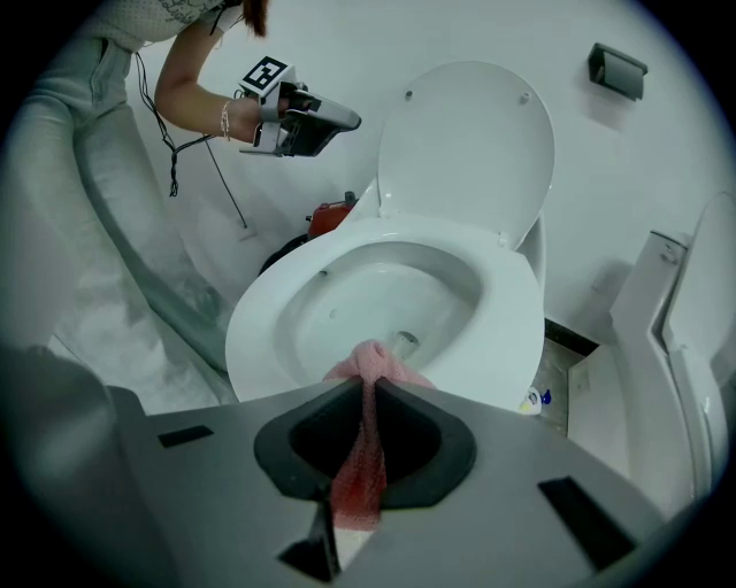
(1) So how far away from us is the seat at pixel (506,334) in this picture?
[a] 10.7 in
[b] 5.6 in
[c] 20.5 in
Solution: [b]
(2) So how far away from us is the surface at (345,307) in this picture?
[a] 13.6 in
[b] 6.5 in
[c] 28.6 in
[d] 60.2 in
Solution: [a]
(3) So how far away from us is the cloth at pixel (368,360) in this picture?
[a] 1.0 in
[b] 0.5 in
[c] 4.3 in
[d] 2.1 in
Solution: [c]
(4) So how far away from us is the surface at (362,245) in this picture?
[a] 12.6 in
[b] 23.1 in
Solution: [a]
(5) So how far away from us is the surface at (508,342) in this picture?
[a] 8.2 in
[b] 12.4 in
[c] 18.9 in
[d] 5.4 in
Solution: [d]
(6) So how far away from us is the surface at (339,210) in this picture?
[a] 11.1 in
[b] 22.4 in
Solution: [b]
